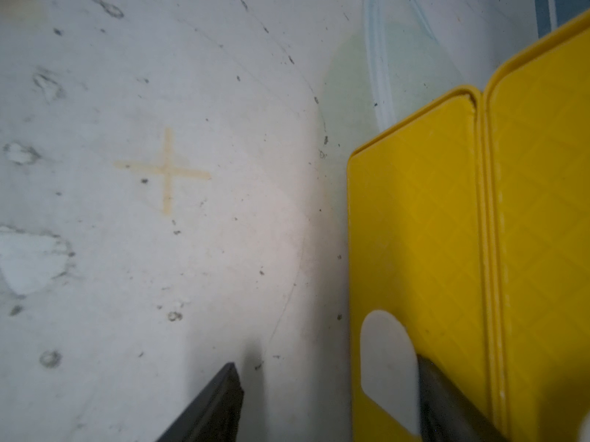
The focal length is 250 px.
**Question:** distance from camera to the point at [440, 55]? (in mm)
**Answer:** 208 millimetres.

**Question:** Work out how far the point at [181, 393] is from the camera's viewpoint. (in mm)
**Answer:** 102 millimetres.

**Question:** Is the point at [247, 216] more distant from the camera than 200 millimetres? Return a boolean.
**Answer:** False

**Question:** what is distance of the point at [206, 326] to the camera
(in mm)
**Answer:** 109 millimetres.

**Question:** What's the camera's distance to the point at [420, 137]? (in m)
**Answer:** 0.094 metres.

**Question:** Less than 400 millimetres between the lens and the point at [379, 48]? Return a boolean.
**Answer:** True

